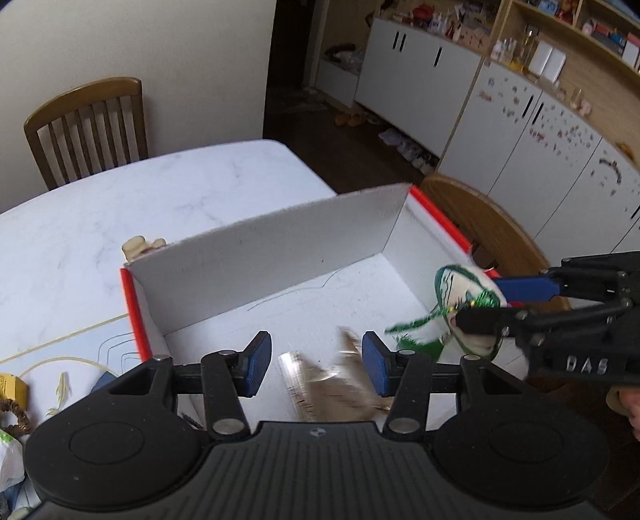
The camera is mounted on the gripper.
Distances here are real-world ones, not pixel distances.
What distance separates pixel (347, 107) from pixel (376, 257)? The distance is about 2.49m.
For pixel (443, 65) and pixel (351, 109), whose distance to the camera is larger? Pixel (351, 109) lies farther out.
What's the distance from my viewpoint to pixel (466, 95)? That's 1.44m.
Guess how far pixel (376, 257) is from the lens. That's 0.37m.
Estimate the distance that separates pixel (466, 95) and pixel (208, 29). Roughly 1.48m in a straight line.
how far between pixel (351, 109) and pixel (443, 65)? Around 1.05m, point to point.
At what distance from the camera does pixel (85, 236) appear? 0.32m or so.
